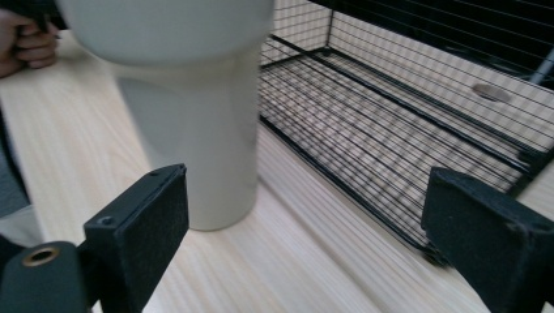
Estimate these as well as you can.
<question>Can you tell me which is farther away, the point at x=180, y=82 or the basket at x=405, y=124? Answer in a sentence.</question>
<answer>Comparing how far the point at x=180, y=82 and the basket at x=405, y=124 are from the camera, the farther is the basket at x=405, y=124.</answer>
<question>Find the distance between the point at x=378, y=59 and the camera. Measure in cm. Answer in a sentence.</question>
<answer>Seen from the camera, the point at x=378, y=59 lies at a depth of 44.7 centimeters.</answer>
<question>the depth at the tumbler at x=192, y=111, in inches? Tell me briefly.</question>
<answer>The depth of the tumbler at x=192, y=111 is 5.6 inches.</answer>
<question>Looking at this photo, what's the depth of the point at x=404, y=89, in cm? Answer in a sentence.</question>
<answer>The point at x=404, y=89 appears at a camera distance of 38.4 centimeters.</answer>
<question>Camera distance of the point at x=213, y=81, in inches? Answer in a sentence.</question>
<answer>The camera is separated from the point at x=213, y=81 by 5.3 inches.</answer>
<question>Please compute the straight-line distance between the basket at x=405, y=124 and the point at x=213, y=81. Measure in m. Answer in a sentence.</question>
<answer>Taking depth into account, the basket at x=405, y=124 and the point at x=213, y=81 are 0.264 meters apart.</answer>
